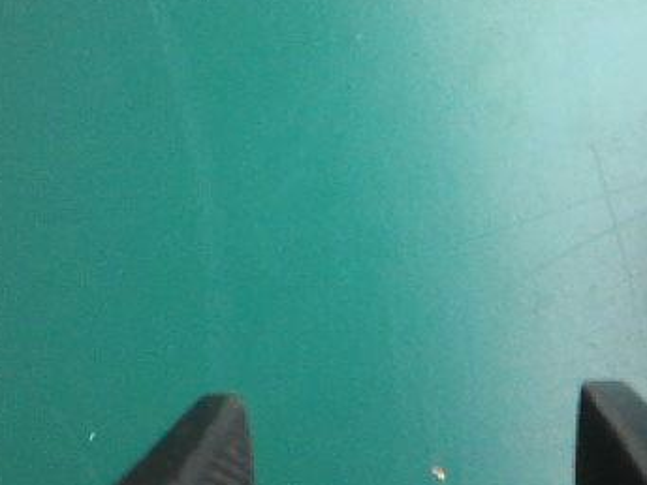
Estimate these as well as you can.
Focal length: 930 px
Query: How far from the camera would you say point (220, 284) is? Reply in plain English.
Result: The z-distance from the camera to point (220, 284) is 36.6 centimetres.
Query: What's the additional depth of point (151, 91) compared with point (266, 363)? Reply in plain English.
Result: Along the optical axis, point (151, 91) lies beyond point (266, 363) by 6.1 centimetres.
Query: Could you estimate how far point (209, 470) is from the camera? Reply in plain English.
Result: From where the picture was taken, point (209, 470) is about 10.0 centimetres away.
